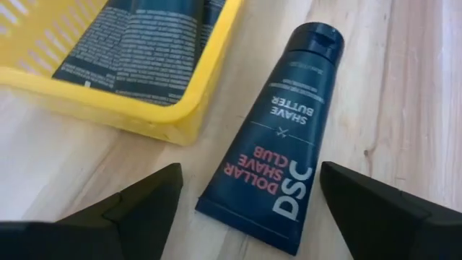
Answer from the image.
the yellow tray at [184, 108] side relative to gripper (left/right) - Left.
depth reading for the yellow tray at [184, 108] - 3 in.
